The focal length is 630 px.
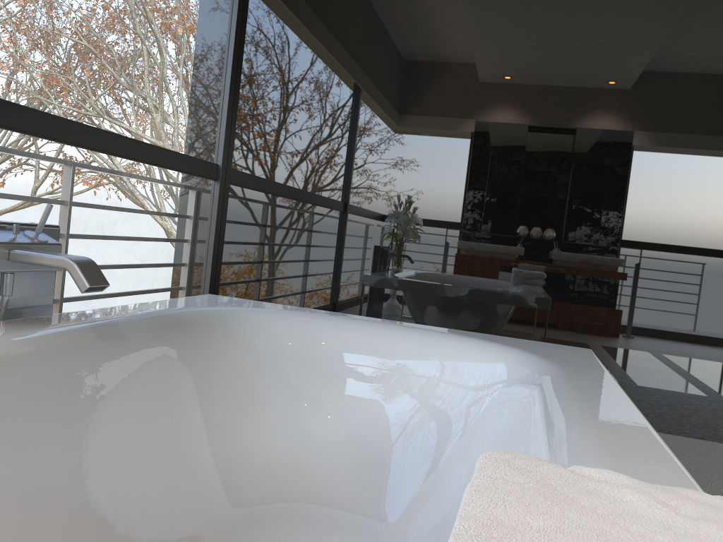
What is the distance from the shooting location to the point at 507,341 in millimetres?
1924

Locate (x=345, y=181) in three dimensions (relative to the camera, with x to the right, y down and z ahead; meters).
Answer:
(-0.09, -0.45, 3.36)

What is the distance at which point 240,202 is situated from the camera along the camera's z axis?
351 centimetres

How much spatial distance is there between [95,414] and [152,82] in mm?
17698

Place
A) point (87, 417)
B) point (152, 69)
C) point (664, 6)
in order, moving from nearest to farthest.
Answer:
point (87, 417) → point (664, 6) → point (152, 69)

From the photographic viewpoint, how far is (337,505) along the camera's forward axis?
1.70m

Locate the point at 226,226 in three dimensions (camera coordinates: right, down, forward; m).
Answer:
(-0.76, -0.22, 3.53)

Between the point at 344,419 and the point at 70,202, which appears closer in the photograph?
the point at 344,419

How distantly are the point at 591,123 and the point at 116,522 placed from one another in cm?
270

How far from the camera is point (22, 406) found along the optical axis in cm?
116

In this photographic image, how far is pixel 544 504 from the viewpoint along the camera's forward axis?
353mm

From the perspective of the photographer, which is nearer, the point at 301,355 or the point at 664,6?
the point at 301,355

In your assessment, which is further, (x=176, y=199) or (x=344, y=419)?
(x=176, y=199)

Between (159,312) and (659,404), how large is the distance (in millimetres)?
2420

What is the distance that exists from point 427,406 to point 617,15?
226 centimetres

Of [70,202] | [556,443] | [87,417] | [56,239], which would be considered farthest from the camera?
[70,202]

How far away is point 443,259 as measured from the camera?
3241mm

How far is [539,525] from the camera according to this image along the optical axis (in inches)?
12.9

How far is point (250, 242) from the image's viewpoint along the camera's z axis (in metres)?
3.50

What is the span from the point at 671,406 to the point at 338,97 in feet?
7.47

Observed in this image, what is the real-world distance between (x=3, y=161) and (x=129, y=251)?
42.5 ft

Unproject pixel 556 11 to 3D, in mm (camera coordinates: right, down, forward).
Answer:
(963, -1249, 3088)

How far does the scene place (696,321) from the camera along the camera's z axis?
2.96 metres
